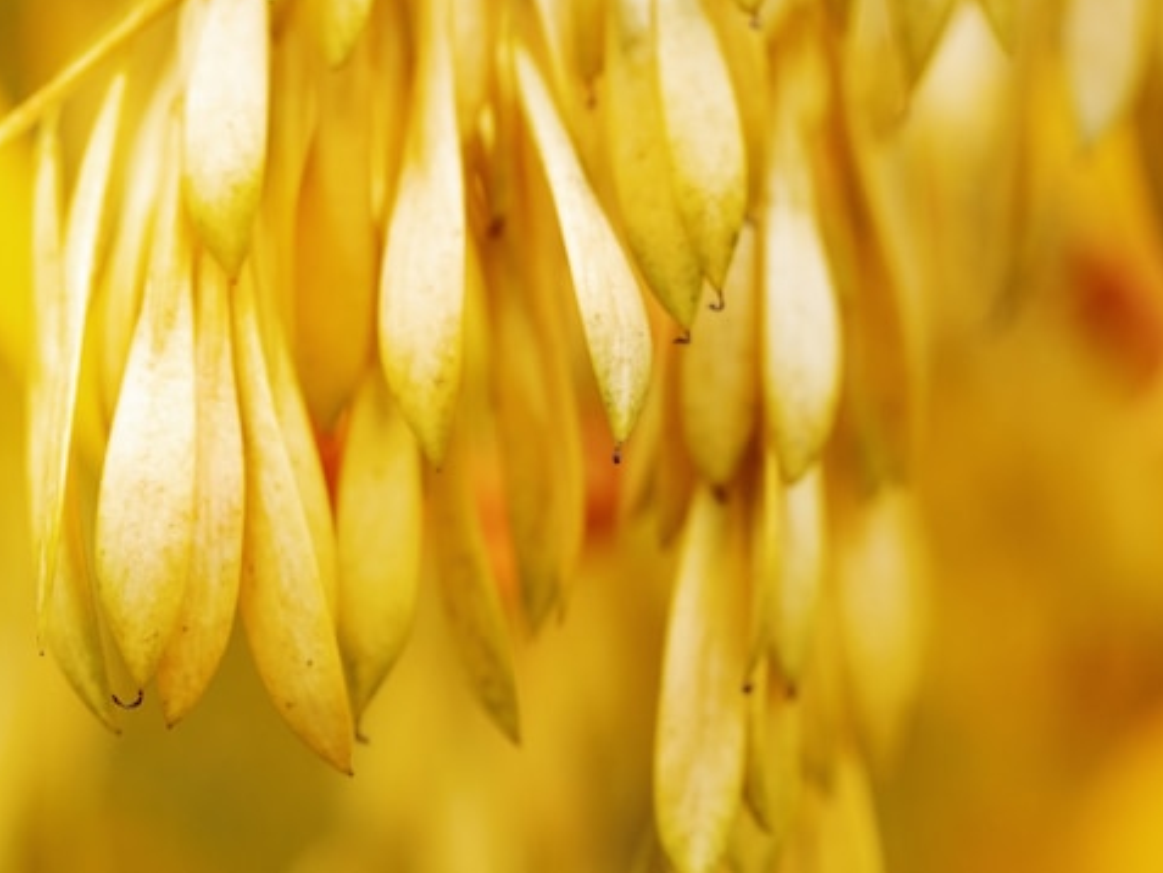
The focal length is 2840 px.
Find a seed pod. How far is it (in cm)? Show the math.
Location: (64, 320)
Edges: (40, 613), (118, 76)
Size in pixels = √((118 − 40)² + (613 − 76)²) = 543 px
Actual size ≈ 3.5 cm
Distance = focal length × actual size / size in pixels = 2840 × 3.5 / 543 = 18.3 cm
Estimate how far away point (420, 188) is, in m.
0.186
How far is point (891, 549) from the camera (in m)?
0.219
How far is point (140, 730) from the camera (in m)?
0.239
